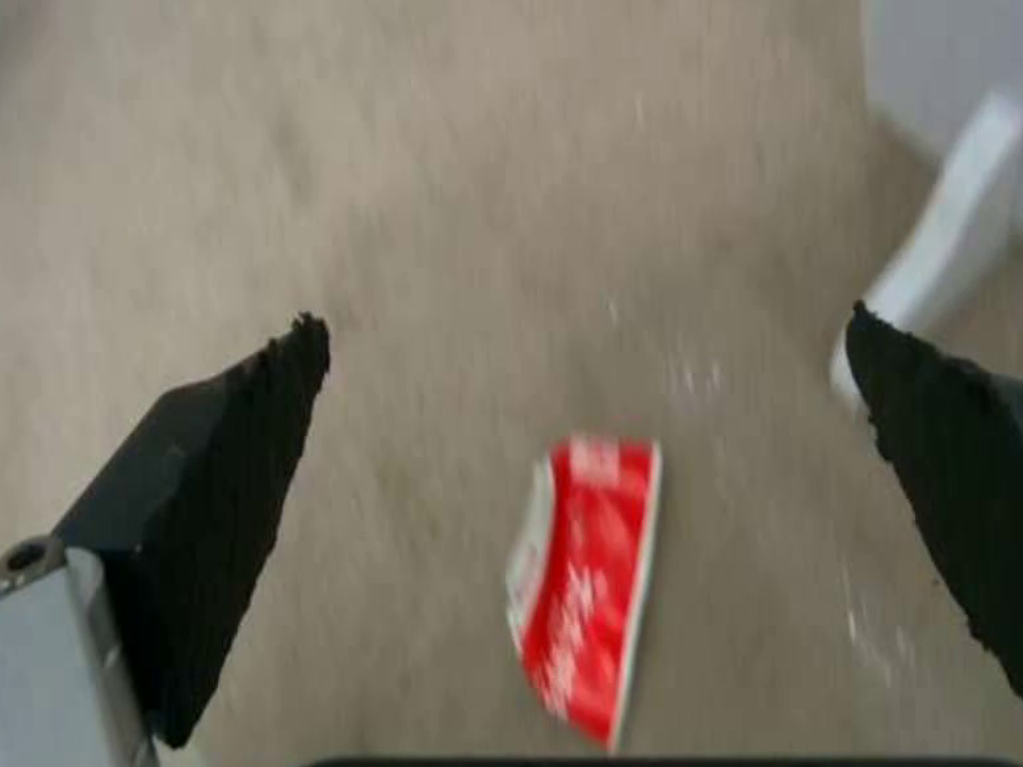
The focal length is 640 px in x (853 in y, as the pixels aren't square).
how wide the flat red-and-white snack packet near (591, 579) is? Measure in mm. 100 mm.
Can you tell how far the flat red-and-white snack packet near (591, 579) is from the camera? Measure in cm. 46 cm.
